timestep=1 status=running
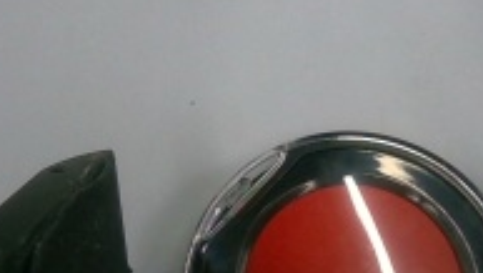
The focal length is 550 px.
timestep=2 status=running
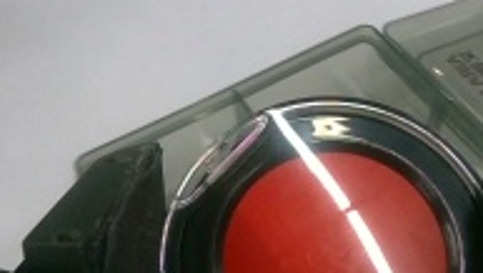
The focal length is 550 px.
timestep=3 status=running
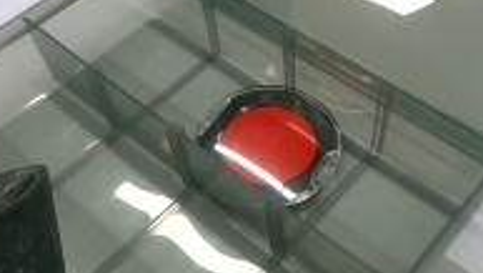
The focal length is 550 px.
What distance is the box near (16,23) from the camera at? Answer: 24.6 cm
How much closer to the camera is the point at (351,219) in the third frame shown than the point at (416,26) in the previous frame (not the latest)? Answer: 7.2 cm
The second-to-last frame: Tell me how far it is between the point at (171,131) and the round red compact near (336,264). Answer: 18.4 cm
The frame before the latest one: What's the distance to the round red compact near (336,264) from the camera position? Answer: 8.2 cm
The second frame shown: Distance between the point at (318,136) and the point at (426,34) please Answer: 21.6 cm
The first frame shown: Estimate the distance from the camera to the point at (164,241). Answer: 11.1 cm
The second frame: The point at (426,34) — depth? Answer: 28.1 cm
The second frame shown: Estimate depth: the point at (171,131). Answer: 25.8 cm
